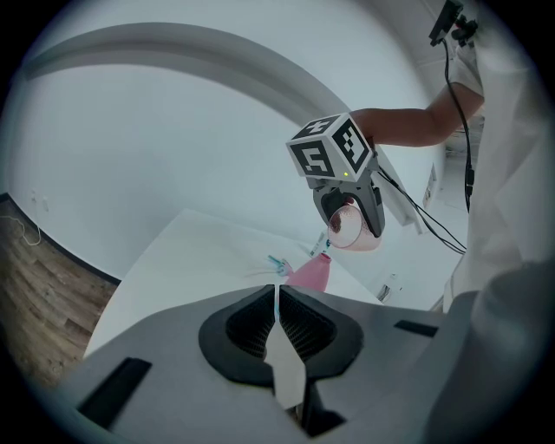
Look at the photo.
closer to camera: the surface at <295, 199> or the container at <310, 274>?
[A] the container at <310, 274>
[B] the surface at <295, 199>
A
Hey, which is nearer the camera, the surface at <255, 209> or the cup at <353, 228>?
[A] the cup at <353, 228>
[B] the surface at <255, 209>
A
Which is closer to the camera if you compare the surface at <335, 205> and the surface at <192, 249>?
[A] the surface at <192, 249>
[B] the surface at <335, 205>
B
